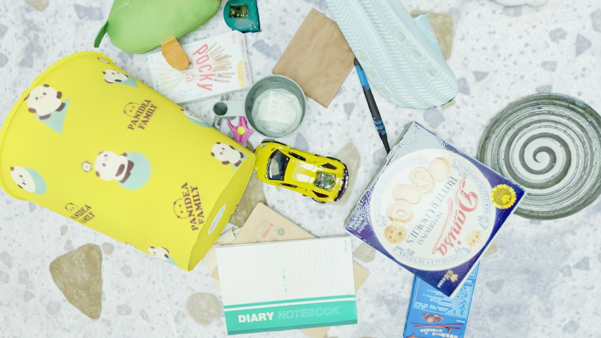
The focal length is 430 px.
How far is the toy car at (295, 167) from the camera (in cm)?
65.5
